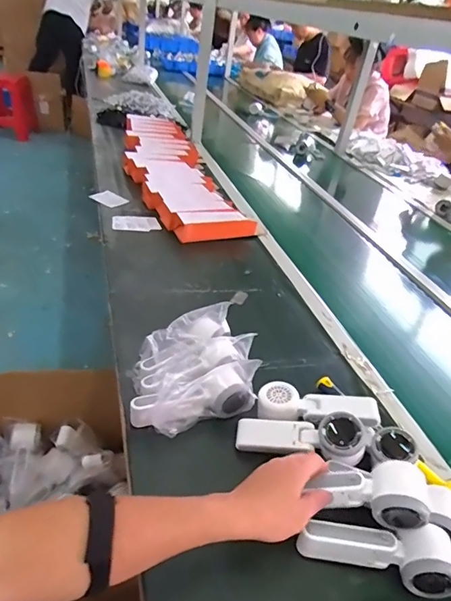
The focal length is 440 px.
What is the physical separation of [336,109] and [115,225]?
5.733 ft

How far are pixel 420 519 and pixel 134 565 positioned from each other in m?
0.295

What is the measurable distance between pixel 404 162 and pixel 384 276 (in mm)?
515

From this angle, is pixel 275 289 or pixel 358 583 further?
pixel 275 289

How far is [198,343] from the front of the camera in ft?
2.230

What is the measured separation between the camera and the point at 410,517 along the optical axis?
1.522ft

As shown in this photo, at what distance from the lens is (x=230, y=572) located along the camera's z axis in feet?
1.577

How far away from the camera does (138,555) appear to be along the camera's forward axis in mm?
399

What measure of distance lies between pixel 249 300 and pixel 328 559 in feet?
1.753

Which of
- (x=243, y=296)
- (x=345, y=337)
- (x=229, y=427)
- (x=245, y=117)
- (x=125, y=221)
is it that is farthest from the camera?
(x=245, y=117)

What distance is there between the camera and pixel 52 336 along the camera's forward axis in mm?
2076

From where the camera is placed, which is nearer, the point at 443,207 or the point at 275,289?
the point at 275,289

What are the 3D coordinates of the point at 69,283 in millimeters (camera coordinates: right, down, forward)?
(-714, -76, 2019)

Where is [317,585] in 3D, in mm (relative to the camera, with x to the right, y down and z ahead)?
(100, 308, 476)

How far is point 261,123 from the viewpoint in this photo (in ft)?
8.329

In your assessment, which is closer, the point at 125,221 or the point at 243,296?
the point at 243,296

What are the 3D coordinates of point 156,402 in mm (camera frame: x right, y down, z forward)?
(-93, 137, 593)

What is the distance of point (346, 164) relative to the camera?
199.4cm

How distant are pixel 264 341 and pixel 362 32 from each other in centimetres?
59.5

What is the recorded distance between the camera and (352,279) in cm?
203.5

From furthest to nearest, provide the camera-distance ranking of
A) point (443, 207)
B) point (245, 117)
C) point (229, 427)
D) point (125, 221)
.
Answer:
1. point (245, 117)
2. point (443, 207)
3. point (125, 221)
4. point (229, 427)

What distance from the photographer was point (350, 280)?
79.49 inches

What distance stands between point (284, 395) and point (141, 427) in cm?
20.7
